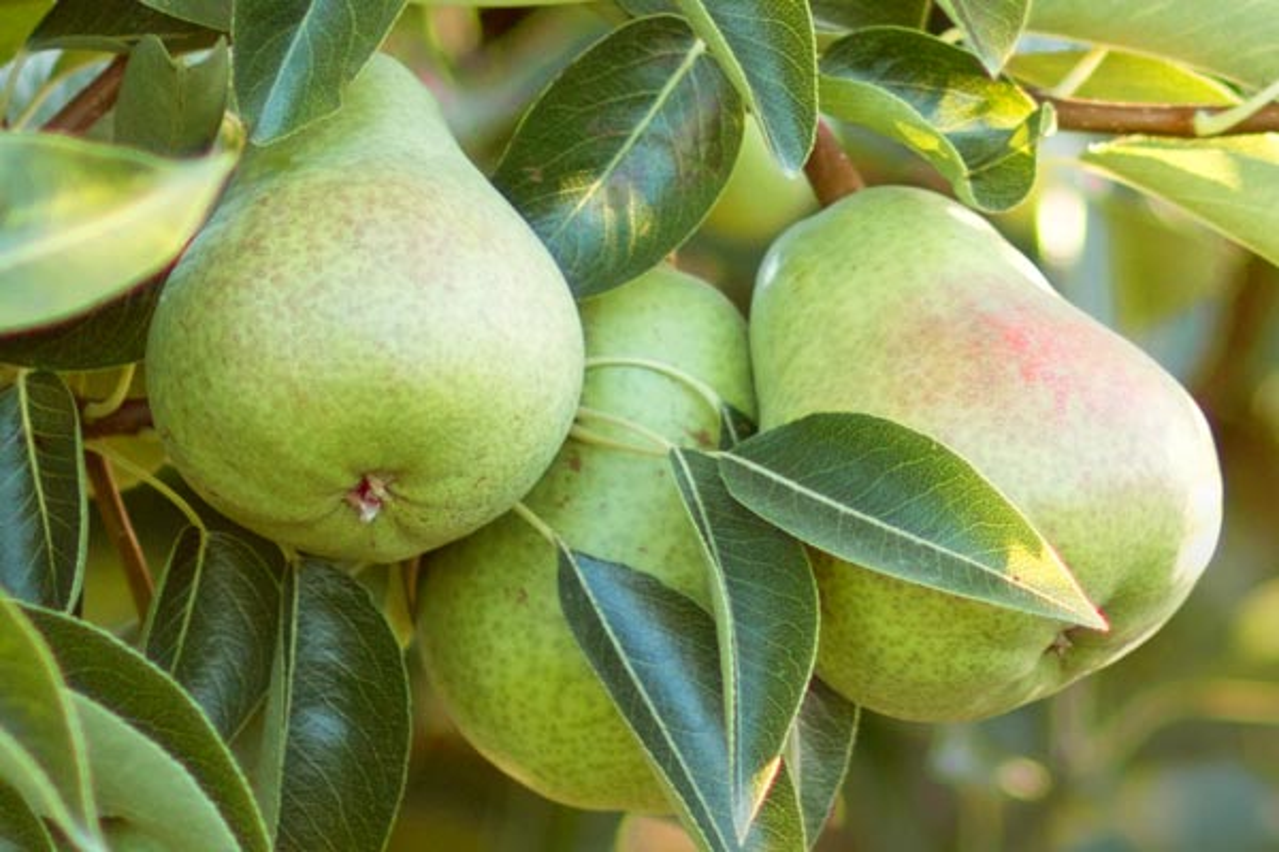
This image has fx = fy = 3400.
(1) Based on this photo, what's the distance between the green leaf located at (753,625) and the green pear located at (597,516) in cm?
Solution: Straight line: 4.8 cm.
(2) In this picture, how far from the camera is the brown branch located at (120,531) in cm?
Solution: Maybe 58.8 cm.
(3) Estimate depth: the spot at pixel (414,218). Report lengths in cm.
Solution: That's 51.3 cm.
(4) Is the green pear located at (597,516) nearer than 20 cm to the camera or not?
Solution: no
